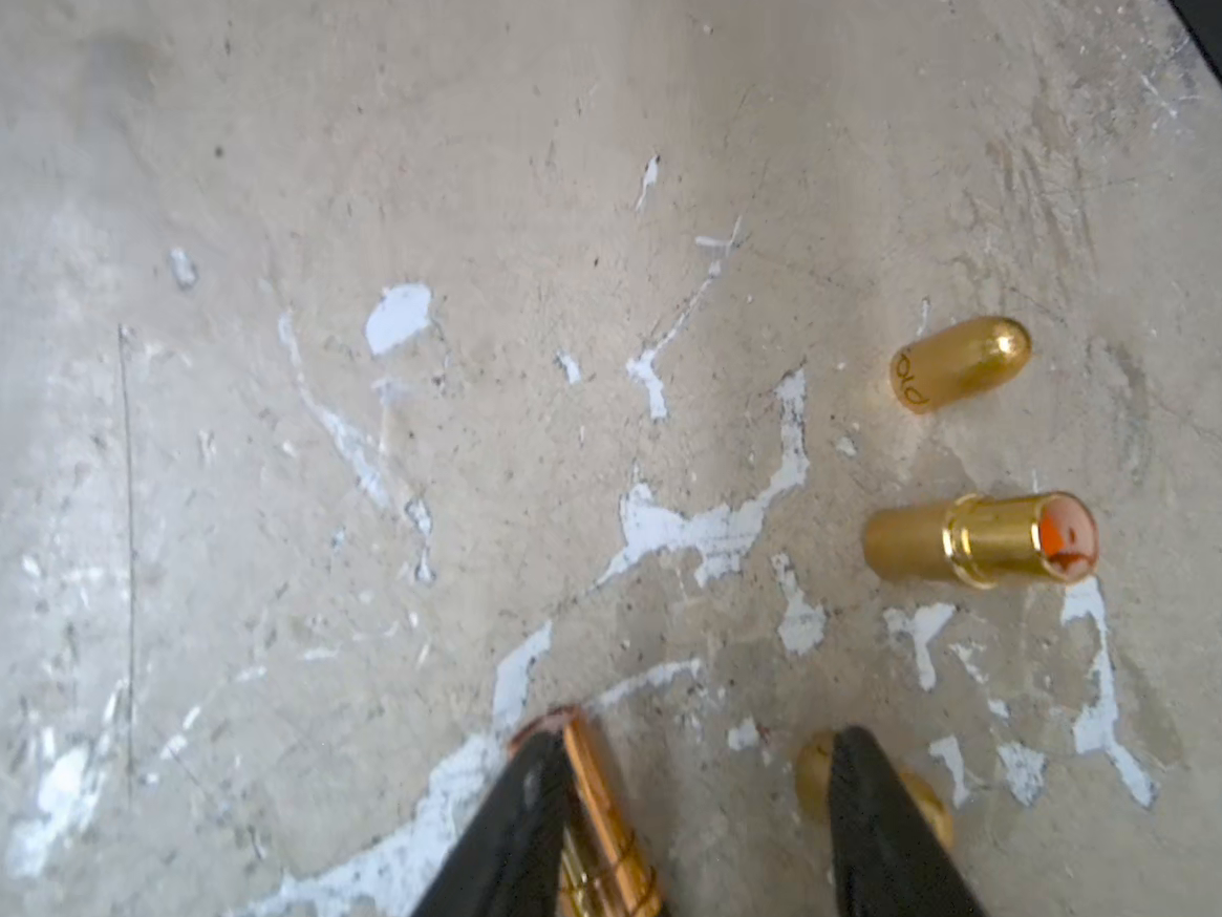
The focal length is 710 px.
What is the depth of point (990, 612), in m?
0.20
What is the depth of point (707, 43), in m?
0.20
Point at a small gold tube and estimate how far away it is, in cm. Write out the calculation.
Location: (965, 359)
Edge pixels: (893, 387), (1028, 336)
Apparent size = √((1028 − 893)² + (387 − 336)²) = 144 px
Physical size ≈ 3.8 cm
Distance from the camera = focal length × physical size ÷ apparent size = 710 × 3.8 ÷ 144 = 18.7 cm
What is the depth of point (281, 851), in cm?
13.2
